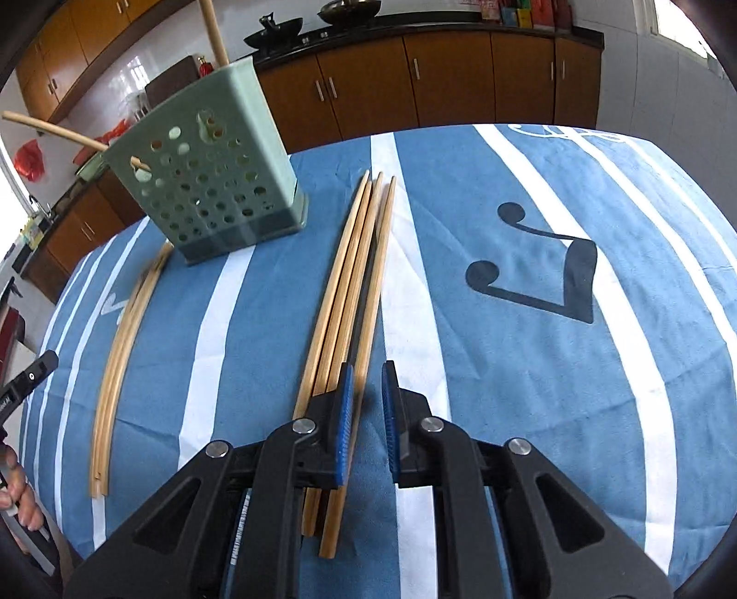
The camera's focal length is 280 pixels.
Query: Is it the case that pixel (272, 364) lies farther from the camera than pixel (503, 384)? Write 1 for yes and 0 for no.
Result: 1
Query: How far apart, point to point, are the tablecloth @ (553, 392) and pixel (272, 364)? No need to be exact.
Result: It comes to 15 centimeters.
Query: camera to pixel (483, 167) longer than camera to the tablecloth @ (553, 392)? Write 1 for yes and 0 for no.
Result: 1
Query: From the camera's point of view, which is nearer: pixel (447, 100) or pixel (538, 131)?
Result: The nearer one is pixel (538, 131).
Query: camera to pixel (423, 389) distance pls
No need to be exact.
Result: 13 centimeters, roughly.
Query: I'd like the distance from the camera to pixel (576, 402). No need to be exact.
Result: 11 centimeters.
